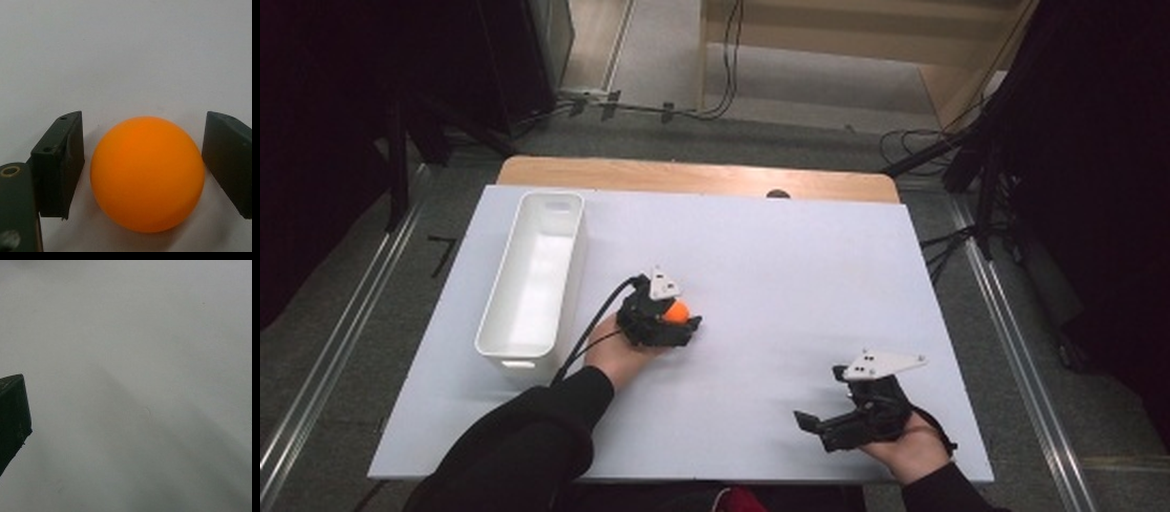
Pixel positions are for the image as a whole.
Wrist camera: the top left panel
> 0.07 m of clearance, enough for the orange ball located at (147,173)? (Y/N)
Y
